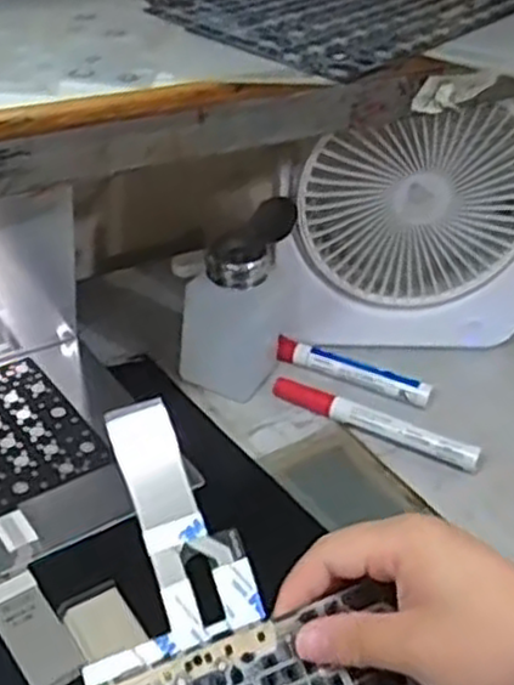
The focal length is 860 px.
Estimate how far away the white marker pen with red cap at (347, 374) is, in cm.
59.1
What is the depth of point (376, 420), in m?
0.546
